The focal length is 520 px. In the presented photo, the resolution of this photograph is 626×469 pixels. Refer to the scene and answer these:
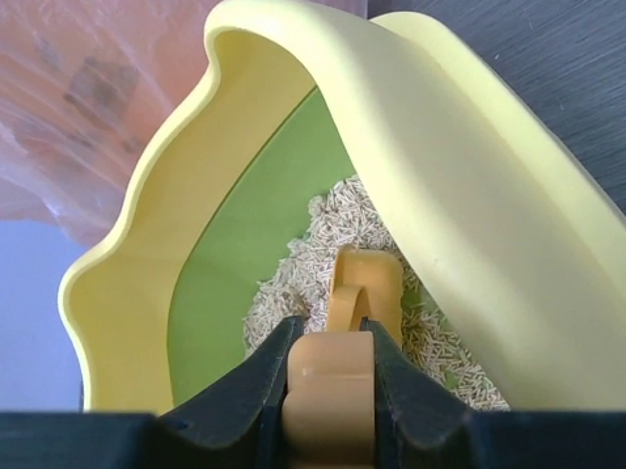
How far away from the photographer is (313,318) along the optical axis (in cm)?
32.5

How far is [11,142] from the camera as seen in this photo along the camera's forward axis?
10.10 inches

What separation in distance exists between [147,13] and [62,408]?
68.5cm

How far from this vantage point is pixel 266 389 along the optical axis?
0.300 ft

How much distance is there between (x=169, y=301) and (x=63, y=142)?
0.441 ft

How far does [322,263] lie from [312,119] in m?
0.09

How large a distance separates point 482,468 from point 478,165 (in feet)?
0.45

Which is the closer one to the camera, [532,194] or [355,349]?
[355,349]

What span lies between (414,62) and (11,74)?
18.1 centimetres

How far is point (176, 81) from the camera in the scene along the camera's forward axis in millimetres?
274

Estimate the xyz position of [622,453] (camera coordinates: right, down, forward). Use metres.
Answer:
(0.020, 0.014, 0.031)

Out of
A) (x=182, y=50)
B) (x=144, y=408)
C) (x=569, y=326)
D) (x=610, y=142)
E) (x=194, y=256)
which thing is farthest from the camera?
(x=194, y=256)

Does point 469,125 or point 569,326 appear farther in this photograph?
point 469,125

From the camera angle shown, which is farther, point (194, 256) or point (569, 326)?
point (194, 256)

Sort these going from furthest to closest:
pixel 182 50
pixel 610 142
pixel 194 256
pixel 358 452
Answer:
pixel 194 256
pixel 182 50
pixel 610 142
pixel 358 452

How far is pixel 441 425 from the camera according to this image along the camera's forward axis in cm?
7.2

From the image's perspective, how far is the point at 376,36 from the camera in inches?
8.03

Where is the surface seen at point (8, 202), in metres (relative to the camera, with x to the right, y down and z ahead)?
(-0.167, -0.017, 0.291)

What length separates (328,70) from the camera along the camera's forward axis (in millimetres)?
171

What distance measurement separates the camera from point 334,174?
336 mm

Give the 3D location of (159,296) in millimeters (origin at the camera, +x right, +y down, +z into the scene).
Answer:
(-104, 43, 353)

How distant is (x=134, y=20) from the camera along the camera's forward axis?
0.831 ft

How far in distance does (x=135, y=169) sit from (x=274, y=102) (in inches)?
3.17
